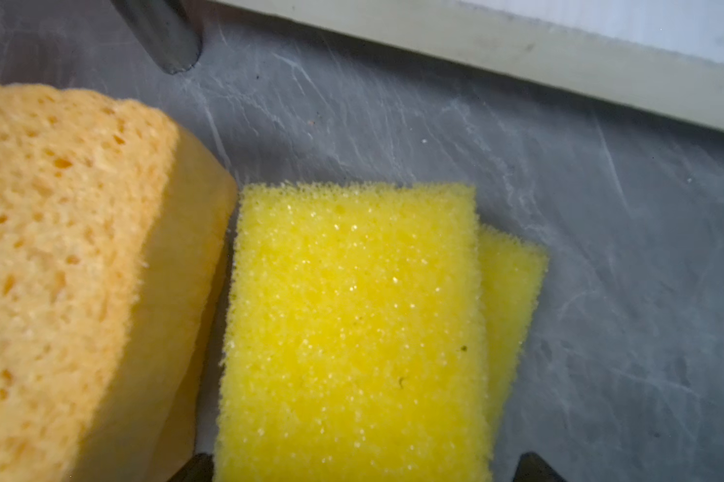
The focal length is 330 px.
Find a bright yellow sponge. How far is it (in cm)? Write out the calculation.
Pixel: (353, 329)
Edge pixels: (221, 384), (485, 384)
Span in the image = 485 − 221 = 264 px
Actual span ≈ 6.6 cm
Depth = focal length × actual span / span in the image = 330 × 6.6 / 264 = 8.2 cm
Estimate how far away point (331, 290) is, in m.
0.087
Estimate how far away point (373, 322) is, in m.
0.085
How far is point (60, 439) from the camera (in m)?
0.065
